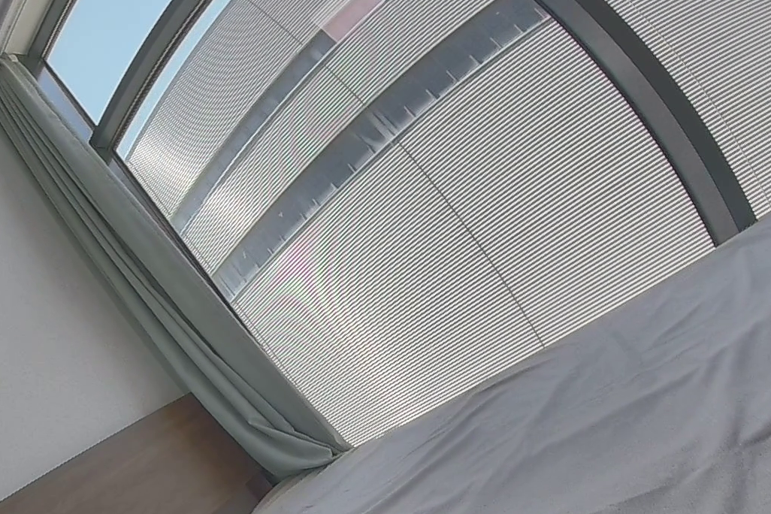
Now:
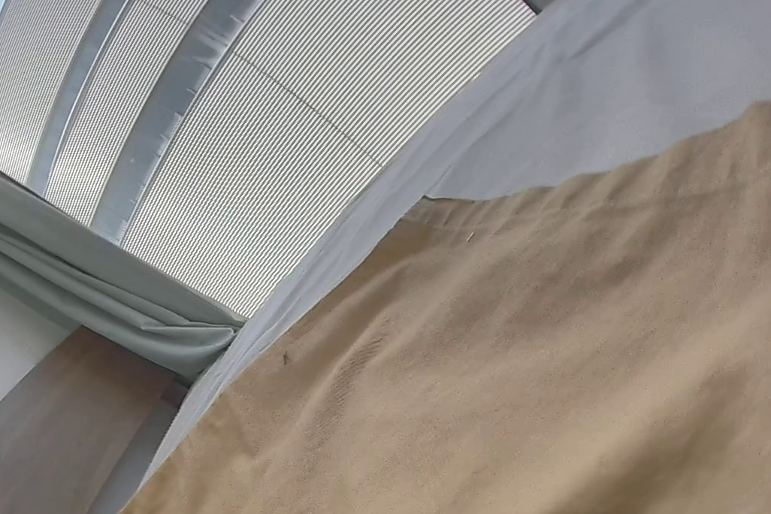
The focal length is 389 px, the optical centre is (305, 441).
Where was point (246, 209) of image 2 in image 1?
[381, 346]
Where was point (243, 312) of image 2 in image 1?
[345, 435]
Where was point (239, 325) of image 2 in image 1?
[337, 450]
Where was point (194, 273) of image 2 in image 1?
[313, 384]
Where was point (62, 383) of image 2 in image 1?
[161, 444]
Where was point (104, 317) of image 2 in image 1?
[218, 397]
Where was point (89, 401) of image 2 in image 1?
[179, 470]
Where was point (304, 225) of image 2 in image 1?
[430, 380]
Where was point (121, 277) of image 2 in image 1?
[246, 368]
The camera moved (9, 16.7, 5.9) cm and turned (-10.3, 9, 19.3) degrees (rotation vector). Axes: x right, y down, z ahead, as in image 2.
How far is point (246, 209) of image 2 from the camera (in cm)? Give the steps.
In image 1: (381, 346)
Lens distortion: too large to triangulate
Depth ≈ 107.0 cm
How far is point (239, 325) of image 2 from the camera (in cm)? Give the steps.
In image 1: (337, 450)
Lens distortion: small
With the camera's turn undone = (337, 450) rotated by (10.3, -9, -19.3) degrees = (266, 380)
Shift in y = 380 - 325 = 55 px
Pixels from centre = 380 - 441 = -61 px
Depth = (focal length * move down - pixels from centre * move ahead) / shift = (389 * 16.7 - (-61) * 5.9) / 55 = (6496.3 - (-359.9)) / 55 = 6856.2 / 55 = 124.7 cm
